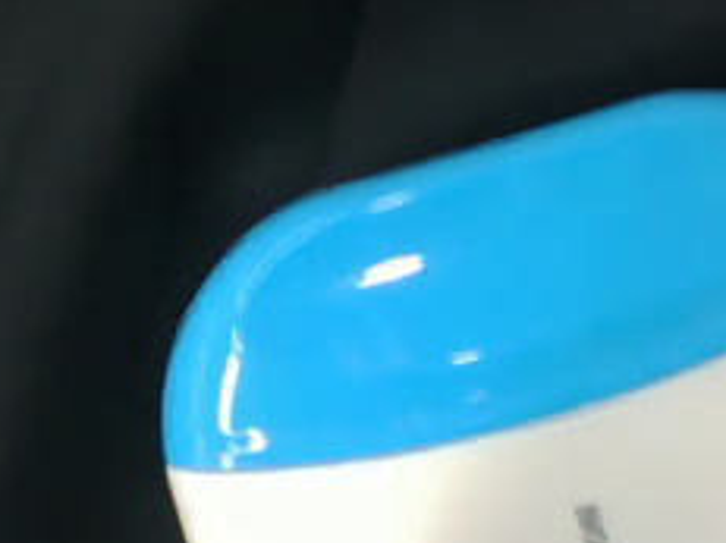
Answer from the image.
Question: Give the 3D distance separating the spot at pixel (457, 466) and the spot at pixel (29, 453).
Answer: 8.3 centimetres

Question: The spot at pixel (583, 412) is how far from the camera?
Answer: 25.9 centimetres

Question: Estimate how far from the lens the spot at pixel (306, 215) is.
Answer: 27.3 centimetres

